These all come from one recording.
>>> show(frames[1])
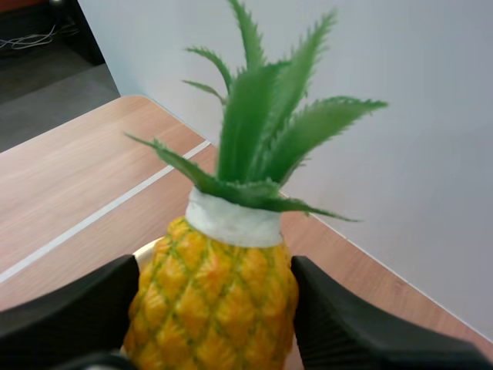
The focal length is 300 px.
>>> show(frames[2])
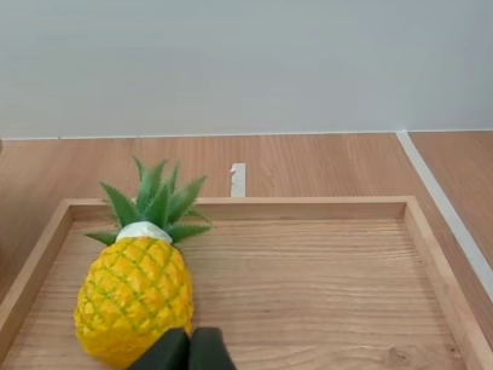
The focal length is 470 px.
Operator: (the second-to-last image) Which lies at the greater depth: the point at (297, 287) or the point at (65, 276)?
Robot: My answer is the point at (65, 276).
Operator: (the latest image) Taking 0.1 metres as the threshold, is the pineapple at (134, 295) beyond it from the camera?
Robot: yes
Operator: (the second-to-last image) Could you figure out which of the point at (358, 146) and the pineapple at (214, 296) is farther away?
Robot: Probably the point at (358, 146).
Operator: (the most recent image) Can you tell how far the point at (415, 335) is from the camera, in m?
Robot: Somewhere near 0.256 metres.
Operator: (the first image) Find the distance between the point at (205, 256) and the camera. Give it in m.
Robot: The point at (205, 256) sits about 0.088 metres away.
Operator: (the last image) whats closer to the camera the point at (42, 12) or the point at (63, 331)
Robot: The point at (63, 331) is closest.
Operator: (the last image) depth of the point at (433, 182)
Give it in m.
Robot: It's about 0.406 metres away.
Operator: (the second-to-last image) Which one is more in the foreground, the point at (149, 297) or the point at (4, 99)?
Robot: The point at (149, 297) is nearer the lens.
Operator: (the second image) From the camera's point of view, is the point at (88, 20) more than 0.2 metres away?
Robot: yes
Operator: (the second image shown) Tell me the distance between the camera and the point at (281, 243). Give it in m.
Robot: Roughly 0.326 metres.
